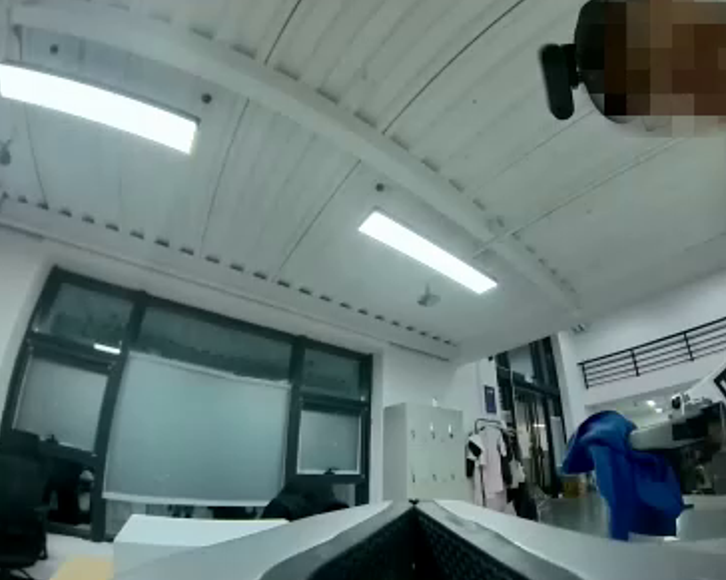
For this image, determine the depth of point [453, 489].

267.6 centimetres.

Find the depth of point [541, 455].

470.9 centimetres.

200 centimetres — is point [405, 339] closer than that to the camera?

Nope.

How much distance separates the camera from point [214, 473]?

238.3 centimetres.

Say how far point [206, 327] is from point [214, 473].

146.7 centimetres.

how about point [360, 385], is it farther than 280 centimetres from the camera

Yep.

